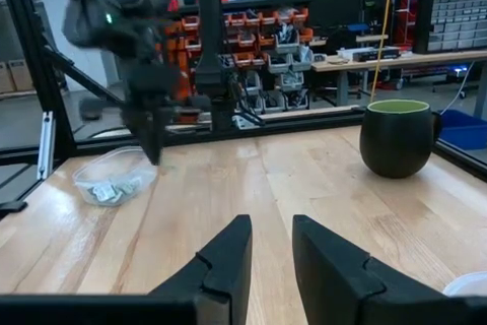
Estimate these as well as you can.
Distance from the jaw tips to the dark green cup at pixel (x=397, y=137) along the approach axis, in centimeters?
35.4 cm

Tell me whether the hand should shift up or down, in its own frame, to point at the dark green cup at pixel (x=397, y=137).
Down

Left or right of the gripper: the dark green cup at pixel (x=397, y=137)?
Right

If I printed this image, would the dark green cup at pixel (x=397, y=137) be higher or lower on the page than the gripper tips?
Higher

